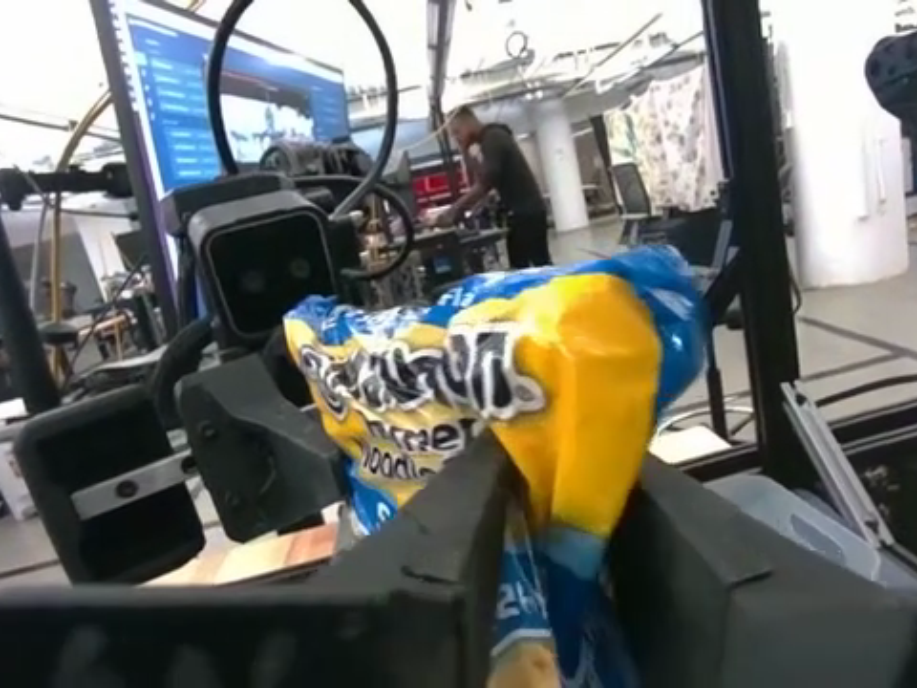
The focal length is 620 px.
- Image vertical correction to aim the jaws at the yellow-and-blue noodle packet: Up.
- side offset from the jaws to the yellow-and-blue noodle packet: 0.3 centimetres left.
